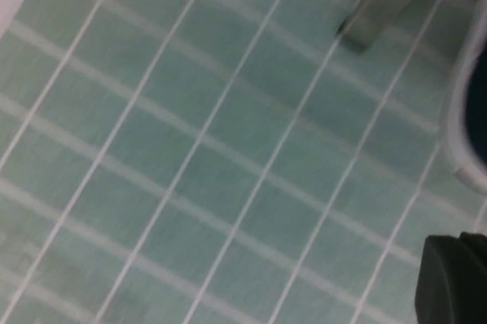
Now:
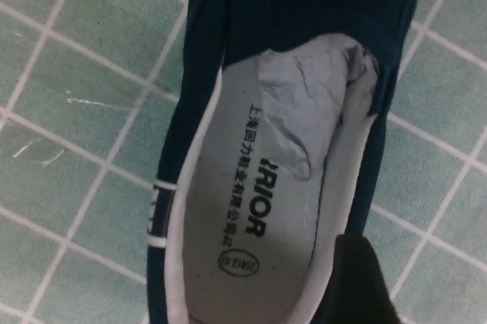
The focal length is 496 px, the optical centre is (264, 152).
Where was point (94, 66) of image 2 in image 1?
[58, 314]
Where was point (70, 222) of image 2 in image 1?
out of view
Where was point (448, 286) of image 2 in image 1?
out of view
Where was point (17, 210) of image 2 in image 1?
out of view
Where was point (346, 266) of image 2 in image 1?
on the gripper
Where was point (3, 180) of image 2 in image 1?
out of view
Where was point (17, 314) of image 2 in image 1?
out of view
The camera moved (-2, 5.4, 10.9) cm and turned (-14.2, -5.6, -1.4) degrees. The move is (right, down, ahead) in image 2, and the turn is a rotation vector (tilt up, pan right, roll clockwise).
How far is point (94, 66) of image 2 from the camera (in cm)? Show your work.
Match in image 1: (58, 314)
Lens distortion: small
Corrected for the turn = (58, 314) rotated by (14.2, 5.6, 1.4) degrees = (119, 178)
Disparity in y = 178 - 66 = 112 px
Pixels from centre = 178 - 152 = 26 px
Depth = (focal length · move down - pixels from centre · move ahead) / disparity = (496 · 5.4 - 26 · 10.9) / 112 = (2678.4 - 283.4) / 112 = 2395 / 112 = 21.4 cm
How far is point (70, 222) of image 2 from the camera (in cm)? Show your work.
Match in image 1: out of view, so can't triangulate
Depth by eye ≈ 22.1 cm
